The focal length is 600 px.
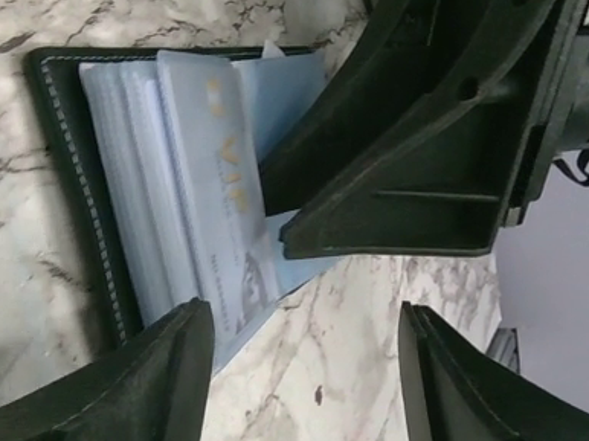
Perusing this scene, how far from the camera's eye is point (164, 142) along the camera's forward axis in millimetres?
173

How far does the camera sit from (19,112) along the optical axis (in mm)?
156

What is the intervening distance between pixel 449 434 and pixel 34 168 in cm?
12.4

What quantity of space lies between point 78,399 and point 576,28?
0.181m

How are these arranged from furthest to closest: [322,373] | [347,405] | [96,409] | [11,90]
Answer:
1. [347,405]
2. [322,373]
3. [11,90]
4. [96,409]

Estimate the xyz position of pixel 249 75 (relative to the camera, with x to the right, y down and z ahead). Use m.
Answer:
(-0.017, -0.054, 0.228)

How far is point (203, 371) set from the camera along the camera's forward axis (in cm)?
13.6

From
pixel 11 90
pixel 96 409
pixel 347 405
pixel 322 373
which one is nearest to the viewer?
pixel 96 409

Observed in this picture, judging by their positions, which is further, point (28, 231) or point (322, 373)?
point (322, 373)

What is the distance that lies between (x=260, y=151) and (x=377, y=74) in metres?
0.054

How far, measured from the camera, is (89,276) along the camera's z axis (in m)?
0.172

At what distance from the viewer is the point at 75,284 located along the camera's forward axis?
0.168 meters

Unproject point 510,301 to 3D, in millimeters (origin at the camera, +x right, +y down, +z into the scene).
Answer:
(268, 100, 723)

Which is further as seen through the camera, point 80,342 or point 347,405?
point 347,405

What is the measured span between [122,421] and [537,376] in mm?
745

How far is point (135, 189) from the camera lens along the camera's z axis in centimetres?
16.9

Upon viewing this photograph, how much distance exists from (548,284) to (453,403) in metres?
0.676

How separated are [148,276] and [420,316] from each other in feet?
0.264

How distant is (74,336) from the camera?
0.166m

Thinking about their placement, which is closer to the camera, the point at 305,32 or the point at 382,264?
the point at 305,32

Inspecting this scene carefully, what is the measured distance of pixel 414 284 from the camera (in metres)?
0.424

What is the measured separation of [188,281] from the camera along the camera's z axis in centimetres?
17.7

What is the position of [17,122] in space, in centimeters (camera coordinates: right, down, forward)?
(-7.0, -2.5, 15.6)
